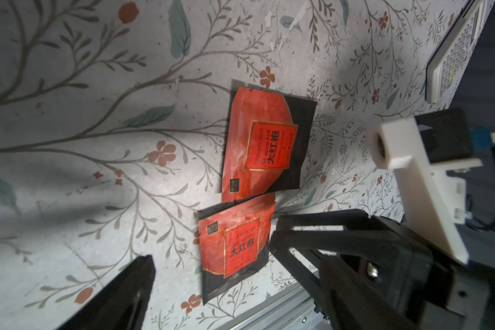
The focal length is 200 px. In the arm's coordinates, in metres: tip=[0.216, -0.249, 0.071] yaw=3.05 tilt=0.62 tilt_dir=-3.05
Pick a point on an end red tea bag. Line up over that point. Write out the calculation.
End red tea bag: at (271, 119)
Going straight down, the gripper lands at: (188, 205)
Offset right in the picture: about 0.069 m
Offset up in the picture: about 0.049 m
Picture right, in the arm's axes = (cos(yaw), sin(yaw)) = (cos(3.05), sin(3.05)) = (-0.996, 0.091)
Picture up, in the arm's axes = (-sin(yaw), cos(yaw)) = (-0.091, -0.996)
Move = offset right * picture right + offset up * picture up = 0.069 * (-0.996, 0.091) + 0.049 * (-0.091, -0.996) = (-0.073, -0.043) m
New position = tip + move = (0.216, -0.249) + (-0.073, -0.043) = (0.143, -0.292) m
Length of the move = sqrt((-0.073)^2 + (-0.043)^2) = 0.085 m
Lined up before moving (within 0.02 m)? 0.085 >= 0.02, so no
